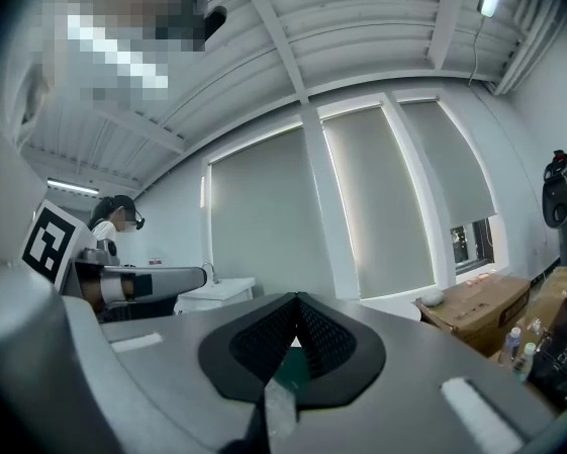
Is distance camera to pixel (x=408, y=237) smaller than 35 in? Nope
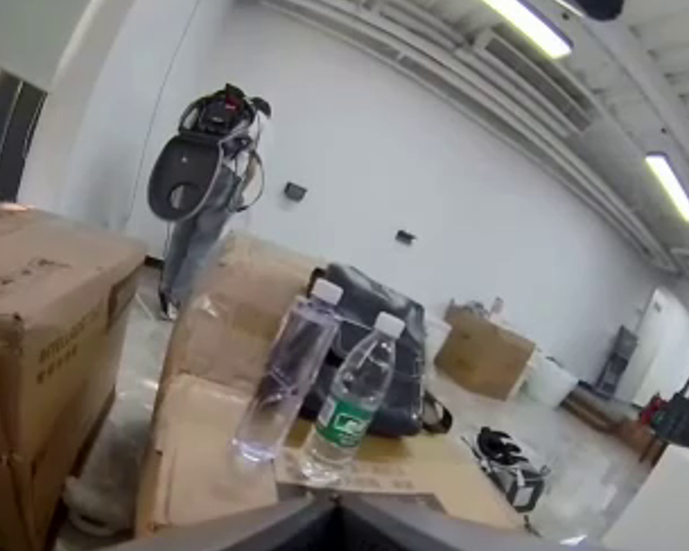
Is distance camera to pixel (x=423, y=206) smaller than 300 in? Yep
